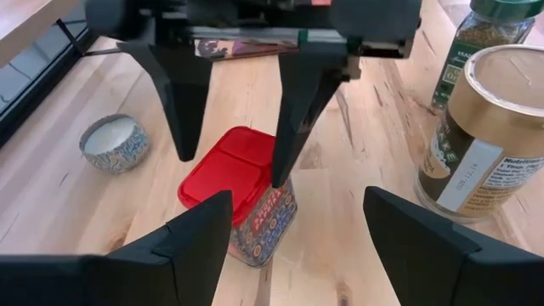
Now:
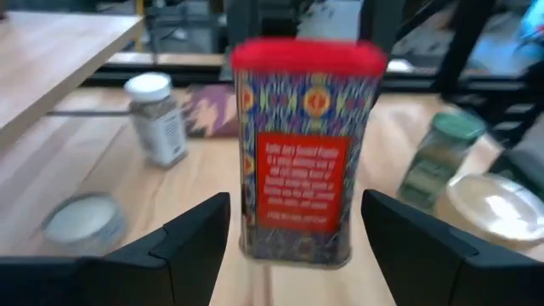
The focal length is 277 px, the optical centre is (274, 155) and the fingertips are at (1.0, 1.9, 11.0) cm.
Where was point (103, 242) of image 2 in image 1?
[128, 156]
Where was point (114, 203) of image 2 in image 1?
[135, 123]
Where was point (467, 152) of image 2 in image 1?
[525, 27]
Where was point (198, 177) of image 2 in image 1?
[217, 97]
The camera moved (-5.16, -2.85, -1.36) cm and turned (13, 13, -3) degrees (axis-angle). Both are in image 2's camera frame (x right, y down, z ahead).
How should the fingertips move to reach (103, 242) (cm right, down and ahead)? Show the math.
Match in image 1: (128, 156)
Lens distortion: small
With the camera's turn undone = (128, 156) rotated by (-13, -13, 3) degrees = (28, 215)
Disparity in x = 28 - 103 = -75 px
Pixels from centre = 28 - 274 = -246 px
Depth = (focal length * move right - pixels from centre * move ahead) / disparity = (277 * (-5.16) - (-246) * (-1.36)) / (-75) = (-1429.32 - 334.56) / (-75) = -1763.88 / (-75) = 23.5 cm
Right of the camera ~ -14.7 cm
Down from the camera ~ 7.5 cm
Offset = (right, down, depth) - fingertips = (-14.7, 7.5, 23.5) - (1.0, 1.9, 11.0) = (-15.7, 5.6, 12.5) cm
Between the fingers? no
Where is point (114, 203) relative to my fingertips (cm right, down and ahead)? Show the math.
Match in image 1: (135, 123)
Lens distortion: small
With the camera's turn undone = (135, 123) rotated by (-13, -13, 3) degrees = (46, 176)
Disparity in x = 46 - 114 = -68 px
Pixels from centre = 46 - 274 = -228 px
Depth = (focal length * move right - pixels from centre * move ahead) / disparity = (277 * (-5.16) - (-228) * (-1.36)) / (-68) = (-1429.32 - 310.08) / (-68) = -1739.4 / (-68) = 25.6 cm
Right of the camera ~ -15.0 cm
Down from the camera ~ 4.5 cm
Offset = (right, down, depth) - fingertips = (-15.0, 4.5, 25.6) - (1.0, 1.9, 11.0) = (-16.0, 2.6, 14.6) cm
Between the fingers? no
